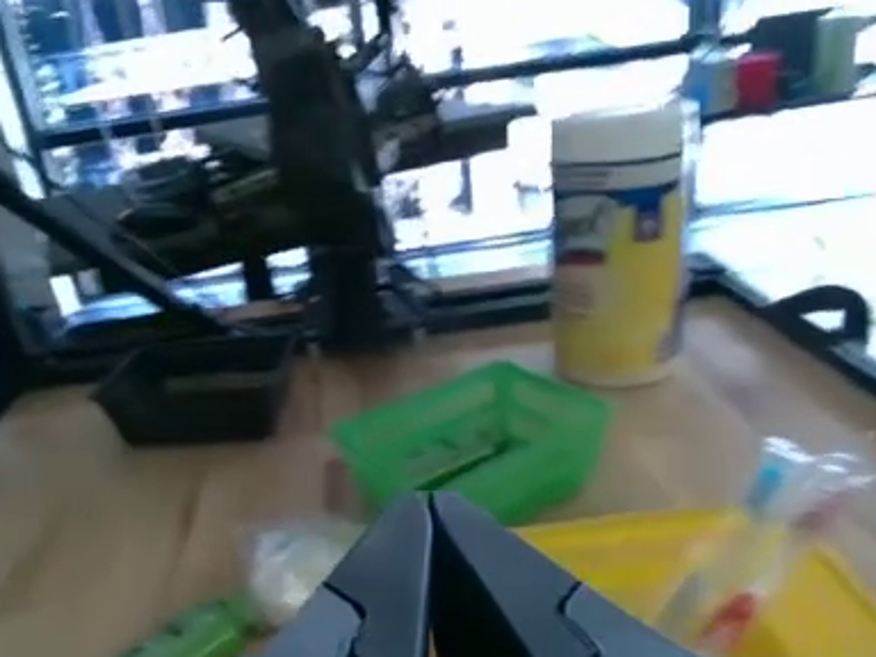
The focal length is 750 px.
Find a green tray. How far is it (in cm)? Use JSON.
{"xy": [491, 436], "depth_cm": 53.2}
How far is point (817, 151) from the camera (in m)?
3.227
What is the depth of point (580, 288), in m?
0.571
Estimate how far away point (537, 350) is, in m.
0.688
